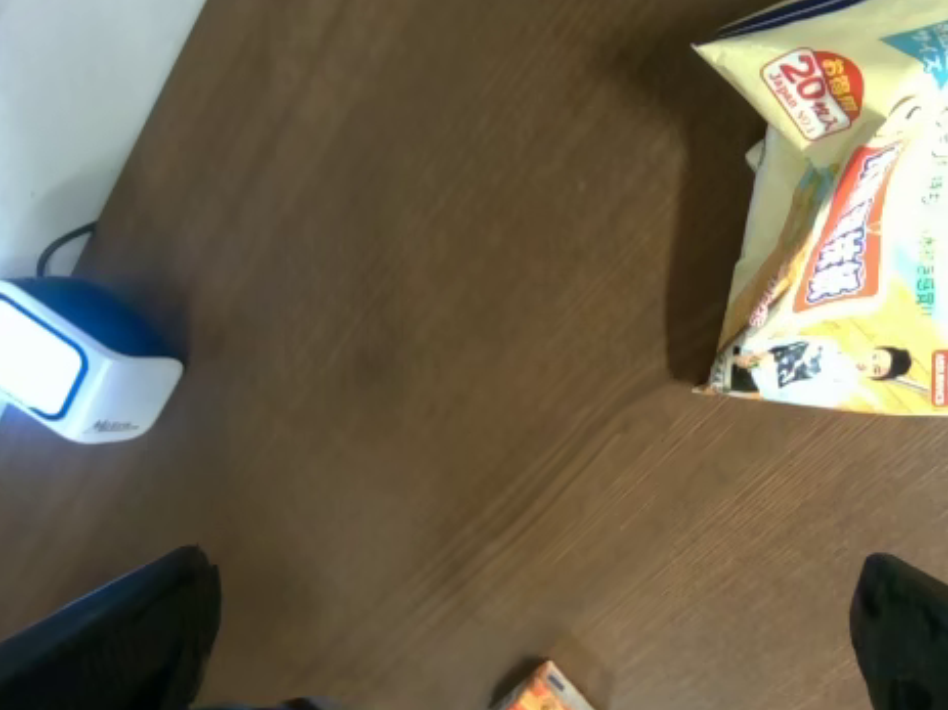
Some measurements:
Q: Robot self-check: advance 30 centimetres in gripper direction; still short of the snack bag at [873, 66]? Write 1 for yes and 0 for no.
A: 0
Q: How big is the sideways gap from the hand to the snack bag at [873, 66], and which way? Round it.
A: It comes to 5 inches right.
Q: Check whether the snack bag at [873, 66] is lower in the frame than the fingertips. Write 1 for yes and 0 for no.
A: 0.
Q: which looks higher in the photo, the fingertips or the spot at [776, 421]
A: The spot at [776, 421] is higher in the photo.
